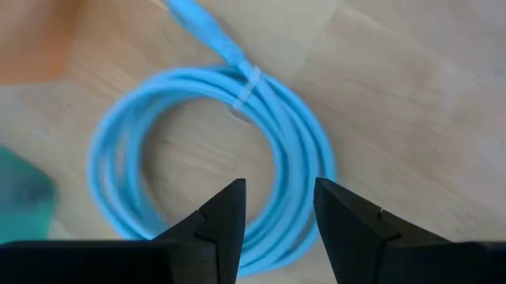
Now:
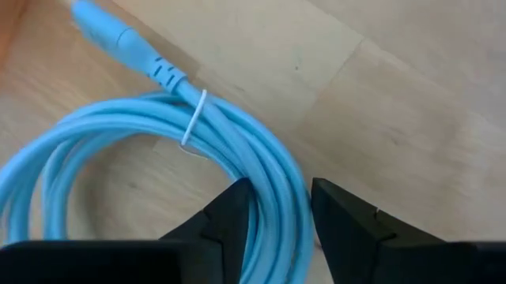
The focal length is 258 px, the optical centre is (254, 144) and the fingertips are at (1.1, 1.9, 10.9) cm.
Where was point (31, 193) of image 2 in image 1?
[115, 152]
